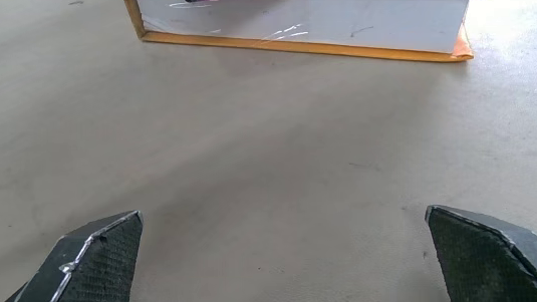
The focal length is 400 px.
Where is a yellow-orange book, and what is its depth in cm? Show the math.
Position in the image: (398, 7)
Edge pixels: (125, 3), (467, 3)
Size in the image = 467 − 125 = 342 px
Physical size ≈ 15.2 cm
Distance from the camera = focal length × physical size / size in the image = 400 × 15.2 / 342 = 17.8 cm
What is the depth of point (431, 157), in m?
0.131
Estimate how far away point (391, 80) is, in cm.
16.9
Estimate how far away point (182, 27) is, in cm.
19.6
